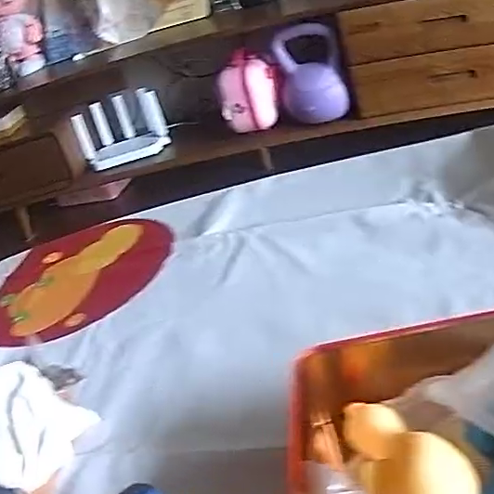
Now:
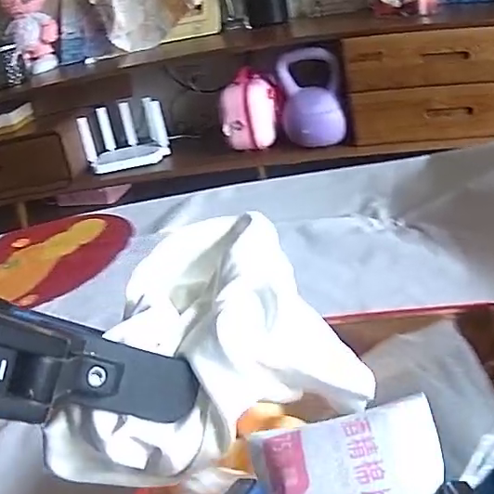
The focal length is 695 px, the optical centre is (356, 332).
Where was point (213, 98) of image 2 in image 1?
[209, 83]
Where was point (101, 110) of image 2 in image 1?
[95, 106]
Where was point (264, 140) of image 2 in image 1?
[266, 121]
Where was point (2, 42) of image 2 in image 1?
out of view
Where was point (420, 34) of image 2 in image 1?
[416, 2]
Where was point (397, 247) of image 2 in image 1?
[461, 232]
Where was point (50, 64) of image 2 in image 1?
[38, 65]
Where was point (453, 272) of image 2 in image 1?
out of view
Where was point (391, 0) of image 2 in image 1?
out of view
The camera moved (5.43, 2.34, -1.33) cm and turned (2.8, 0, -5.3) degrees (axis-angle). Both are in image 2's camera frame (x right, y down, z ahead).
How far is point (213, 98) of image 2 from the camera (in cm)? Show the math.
Same point in image 1: (209, 83)
Lens distortion: too large to triangulate
Depth ≈ 192.9 cm
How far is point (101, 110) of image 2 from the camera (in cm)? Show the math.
Same point in image 1: (95, 106)
Lens distortion: too large to triangulate
Depth ≈ 181.6 cm
